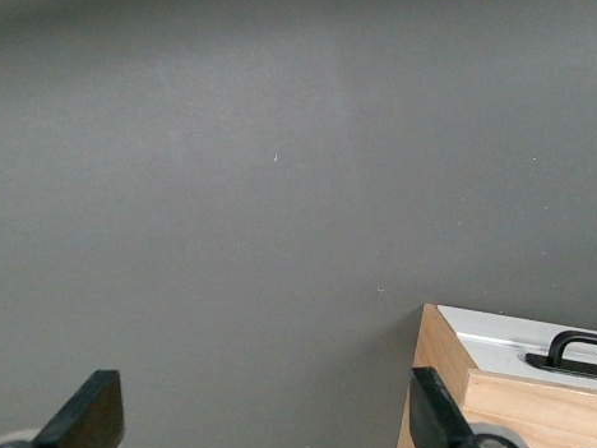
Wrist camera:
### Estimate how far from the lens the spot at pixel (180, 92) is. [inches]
23.7

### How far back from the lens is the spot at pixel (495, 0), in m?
0.563

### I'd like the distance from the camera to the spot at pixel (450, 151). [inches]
23.1

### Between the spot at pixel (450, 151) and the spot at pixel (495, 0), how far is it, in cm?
17.9

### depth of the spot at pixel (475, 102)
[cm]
57.9

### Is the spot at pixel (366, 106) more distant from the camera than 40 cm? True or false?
True.

